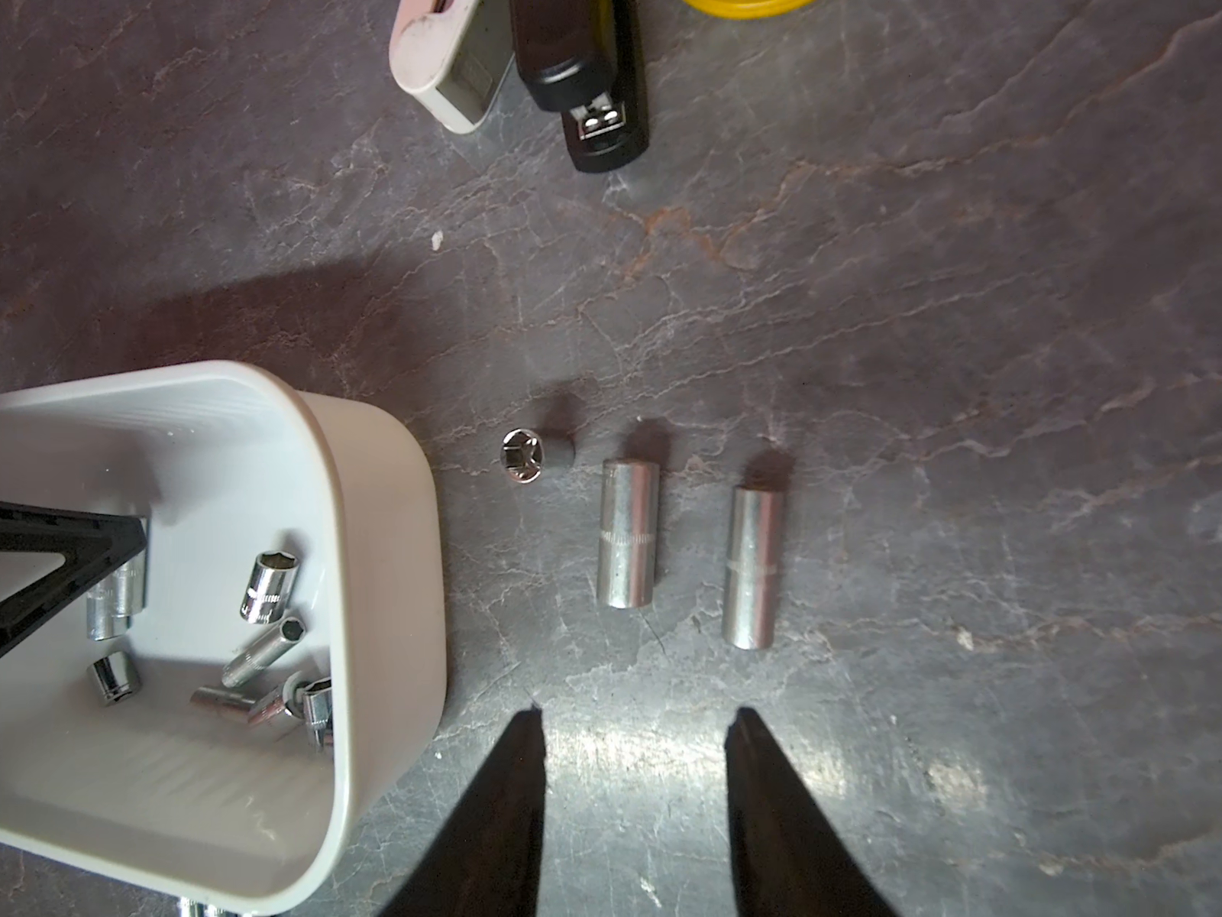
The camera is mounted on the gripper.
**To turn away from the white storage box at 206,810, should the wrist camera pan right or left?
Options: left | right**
right

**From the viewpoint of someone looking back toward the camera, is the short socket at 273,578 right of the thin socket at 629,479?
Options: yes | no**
yes

